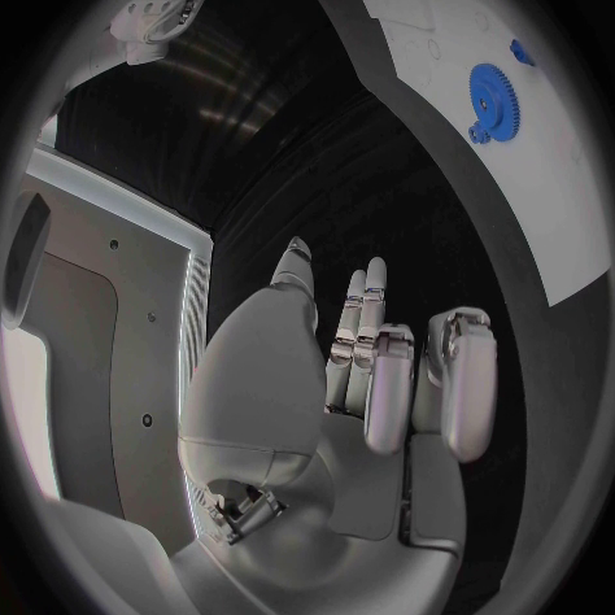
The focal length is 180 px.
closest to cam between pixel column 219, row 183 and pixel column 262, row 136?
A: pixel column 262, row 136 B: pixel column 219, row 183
A

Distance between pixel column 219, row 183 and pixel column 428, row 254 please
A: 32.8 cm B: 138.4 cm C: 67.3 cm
B

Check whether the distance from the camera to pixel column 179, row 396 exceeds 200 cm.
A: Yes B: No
B

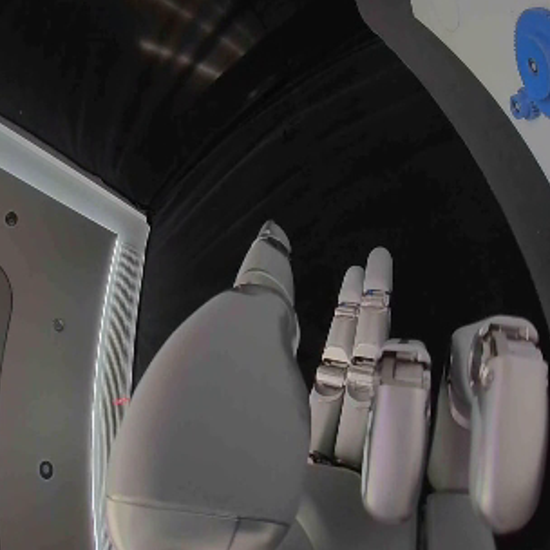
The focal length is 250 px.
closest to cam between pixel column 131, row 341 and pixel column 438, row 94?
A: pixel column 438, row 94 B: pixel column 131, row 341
A

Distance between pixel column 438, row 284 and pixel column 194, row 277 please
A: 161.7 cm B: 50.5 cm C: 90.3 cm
C

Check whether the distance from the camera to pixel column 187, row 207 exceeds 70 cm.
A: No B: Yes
B

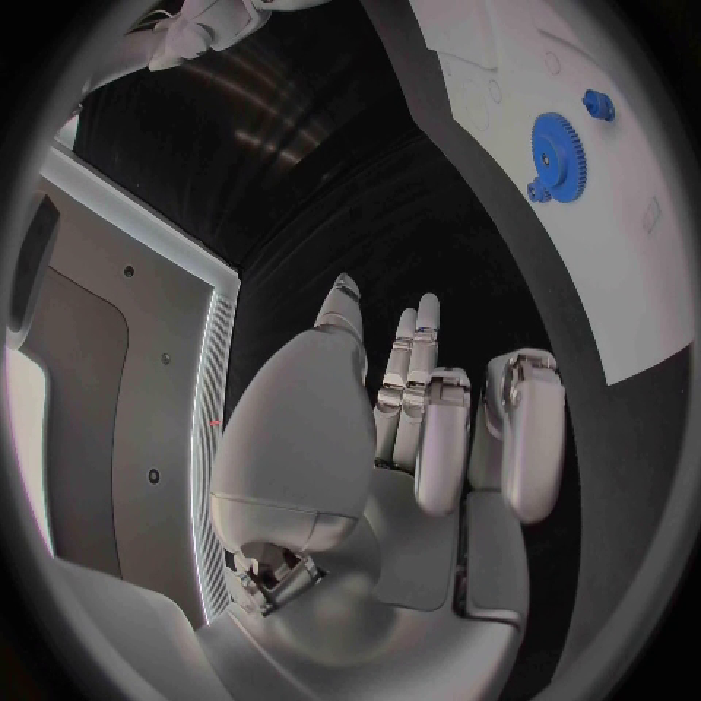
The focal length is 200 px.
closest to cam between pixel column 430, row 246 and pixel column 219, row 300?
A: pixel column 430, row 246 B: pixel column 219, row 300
A

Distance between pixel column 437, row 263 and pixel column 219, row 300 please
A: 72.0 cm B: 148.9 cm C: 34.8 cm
B

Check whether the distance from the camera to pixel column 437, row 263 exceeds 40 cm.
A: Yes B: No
A

